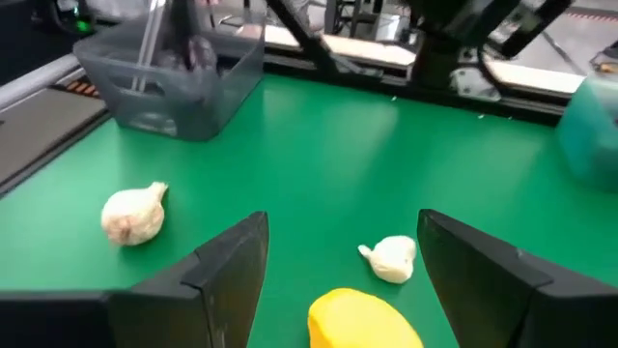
If the garlic bulb were moved farther out on its current side of the gripper, which way would it go in the image, right or left?
right
With a dark bar growing down from the image's top, would the garlic bulb stay uncovered longer than the lemon?
no
Suppose the garlic bulb was the goal and the gripper had been traveling to the left as the camera sees it. Has it overshot or stopped short?
overshot
